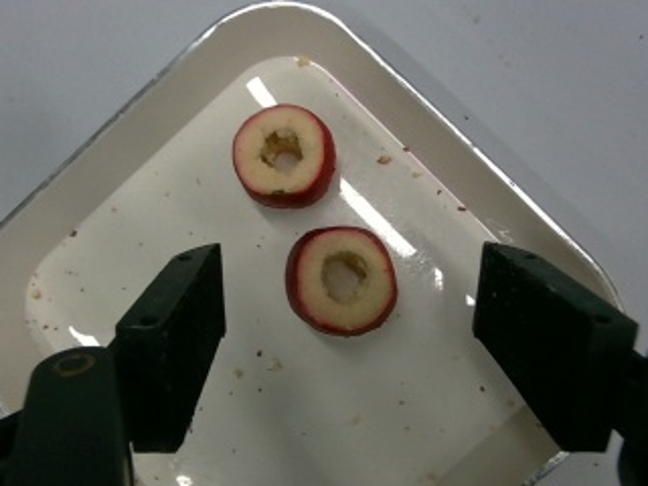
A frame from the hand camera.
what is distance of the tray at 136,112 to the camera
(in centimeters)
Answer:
Roughly 13.6 centimetres.
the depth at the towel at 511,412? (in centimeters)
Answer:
I'd need a view that shows the towel, and this one doesn't.
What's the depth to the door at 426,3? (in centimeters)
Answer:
I'd need a view that shows the door, and this one doesn't.
